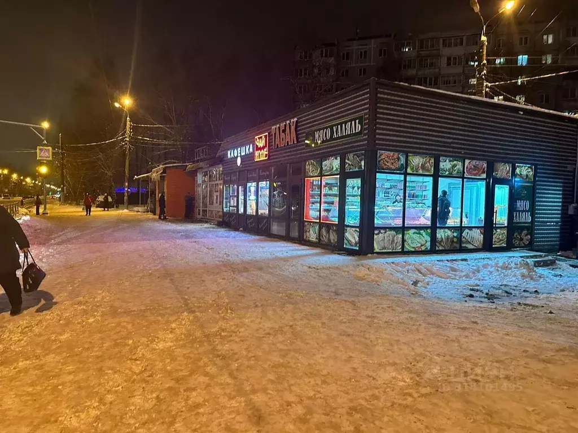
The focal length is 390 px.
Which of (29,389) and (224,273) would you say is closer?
(29,389)

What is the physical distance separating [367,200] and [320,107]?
4.04 m

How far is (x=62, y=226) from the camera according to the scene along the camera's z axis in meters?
20.2

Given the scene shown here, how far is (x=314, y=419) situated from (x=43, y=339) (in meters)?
3.58

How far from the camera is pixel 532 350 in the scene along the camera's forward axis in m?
4.55

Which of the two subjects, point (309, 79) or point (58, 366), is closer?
point (58, 366)

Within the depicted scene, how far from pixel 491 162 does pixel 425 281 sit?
6.24 metres

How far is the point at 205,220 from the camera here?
25266mm

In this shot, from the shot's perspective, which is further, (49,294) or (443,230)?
(443,230)

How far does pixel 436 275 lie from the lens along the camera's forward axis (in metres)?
8.92

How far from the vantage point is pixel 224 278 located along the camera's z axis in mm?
8125

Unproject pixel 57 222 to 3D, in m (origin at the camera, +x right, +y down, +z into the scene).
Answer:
(-13.49, 0.35, 22.83)

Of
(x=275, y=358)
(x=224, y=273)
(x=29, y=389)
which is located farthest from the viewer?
(x=224, y=273)

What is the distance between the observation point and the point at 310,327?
5262 mm

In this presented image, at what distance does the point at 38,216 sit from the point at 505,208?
1181 inches

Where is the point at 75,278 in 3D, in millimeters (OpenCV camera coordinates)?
(-4396, 1283, 8047)

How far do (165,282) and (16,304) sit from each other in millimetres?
2571

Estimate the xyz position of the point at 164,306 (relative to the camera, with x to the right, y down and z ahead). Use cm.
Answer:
(-194, 141, 611)

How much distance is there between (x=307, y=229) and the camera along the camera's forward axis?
1360 cm

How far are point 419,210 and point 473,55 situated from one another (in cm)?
4259

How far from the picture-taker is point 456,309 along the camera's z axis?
20.7ft

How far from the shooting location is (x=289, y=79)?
41.2m

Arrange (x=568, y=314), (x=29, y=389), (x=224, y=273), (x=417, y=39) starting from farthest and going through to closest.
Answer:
1. (x=417, y=39)
2. (x=224, y=273)
3. (x=568, y=314)
4. (x=29, y=389)
